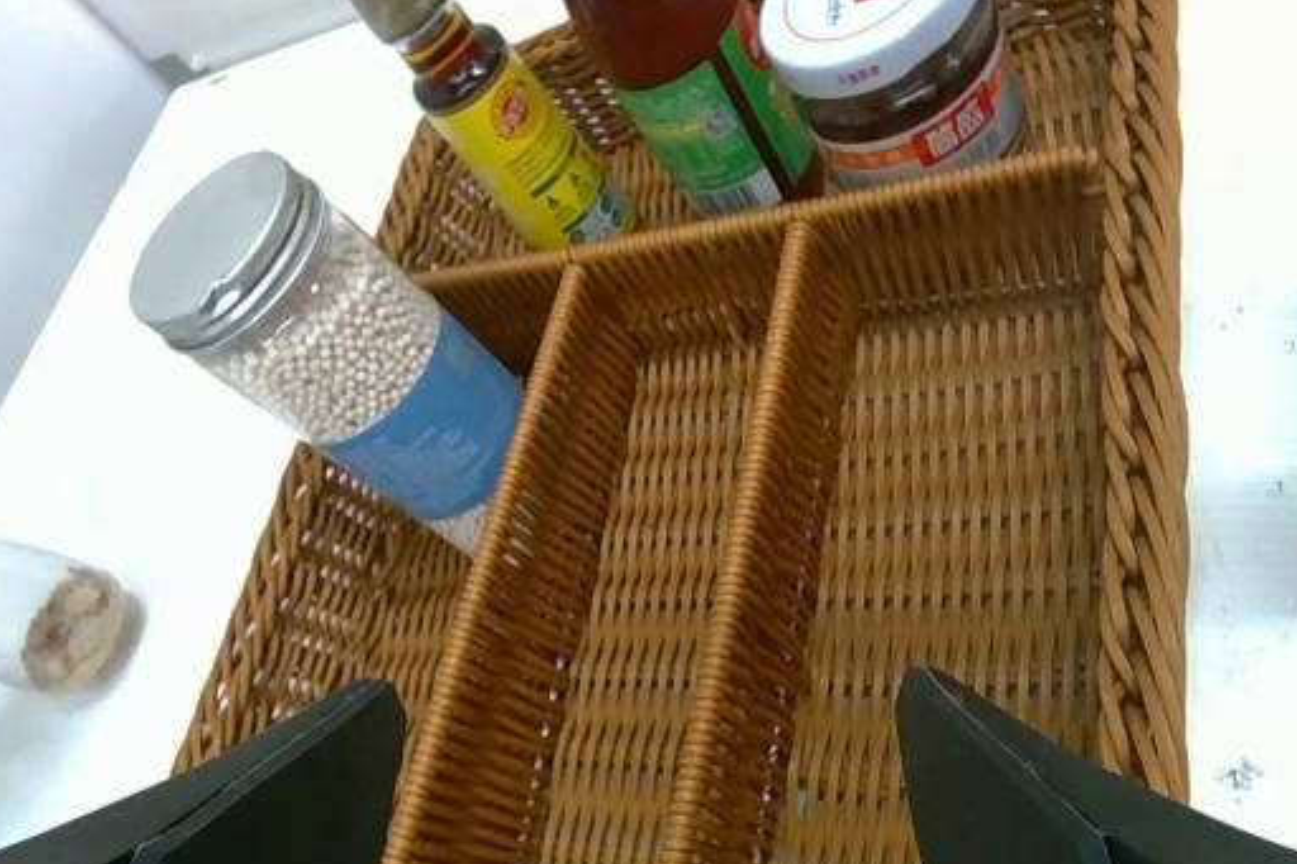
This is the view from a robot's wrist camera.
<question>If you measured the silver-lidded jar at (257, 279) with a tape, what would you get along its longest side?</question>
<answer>11.3 cm.</answer>
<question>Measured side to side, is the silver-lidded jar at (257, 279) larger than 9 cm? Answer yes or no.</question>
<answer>No.</answer>
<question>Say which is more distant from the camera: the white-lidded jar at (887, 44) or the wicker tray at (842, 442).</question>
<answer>The wicker tray.</answer>
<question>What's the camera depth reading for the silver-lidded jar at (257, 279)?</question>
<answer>24.8 cm.</answer>
